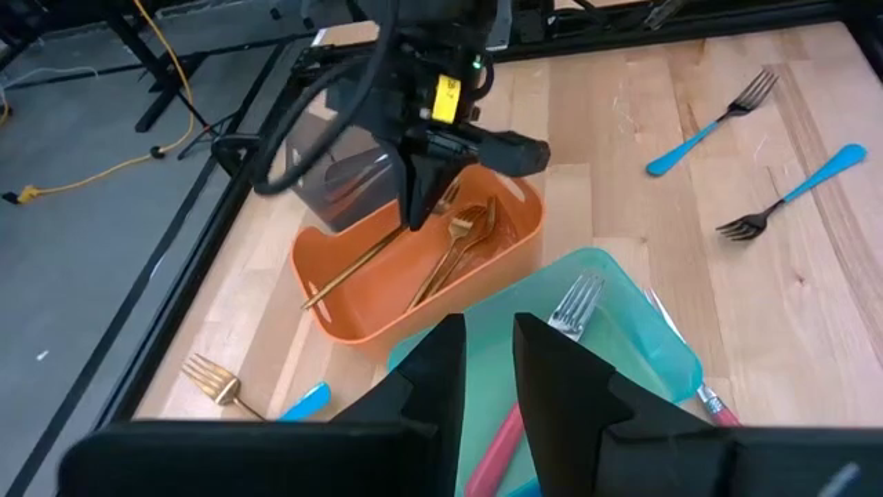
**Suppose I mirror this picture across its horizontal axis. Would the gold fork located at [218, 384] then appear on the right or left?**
Left.

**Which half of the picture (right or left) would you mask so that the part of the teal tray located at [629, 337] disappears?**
Right.

